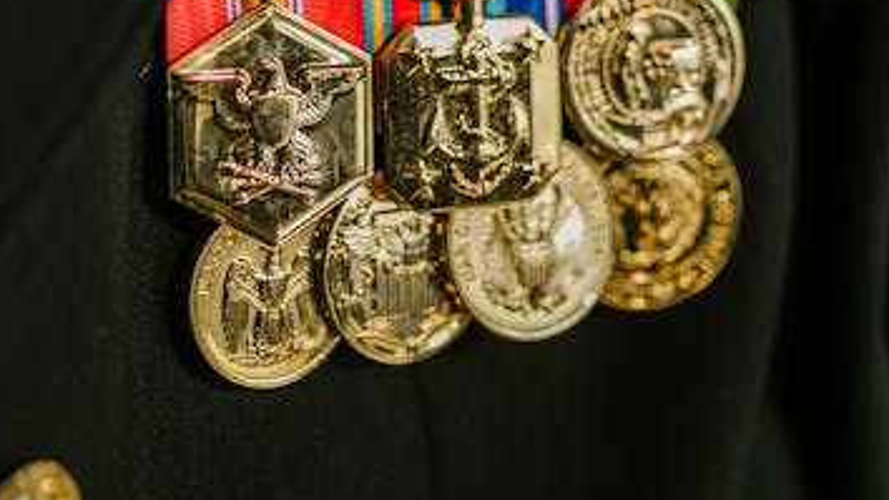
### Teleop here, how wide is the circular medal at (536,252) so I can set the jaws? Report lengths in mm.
Approx. 35 millimeters.

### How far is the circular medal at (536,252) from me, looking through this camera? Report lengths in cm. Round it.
Approx. 48 centimeters.

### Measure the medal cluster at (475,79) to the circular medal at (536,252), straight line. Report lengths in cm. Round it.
Approx. 4 centimeters.

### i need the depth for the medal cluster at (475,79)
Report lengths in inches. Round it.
Approx. 18 inches.

